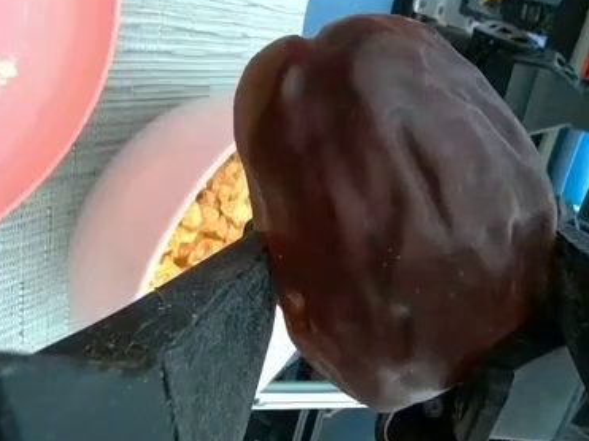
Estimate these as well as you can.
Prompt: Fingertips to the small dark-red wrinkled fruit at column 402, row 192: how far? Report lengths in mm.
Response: The small dark-red wrinkled fruit at column 402, row 192 is 25 mm away.

